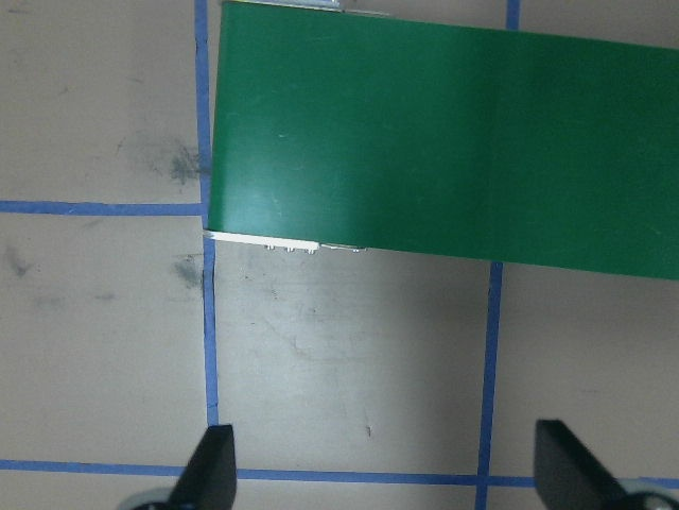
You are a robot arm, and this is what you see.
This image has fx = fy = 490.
Pixel (592, 390) appears at a camera distance of 42.7 centimetres.
The direct distance between pixel (46, 242) and pixel (350, 191) works out to 27.4 centimetres.
From where the picture was taken, pixel (477, 167) is about 33.6 centimetres away.
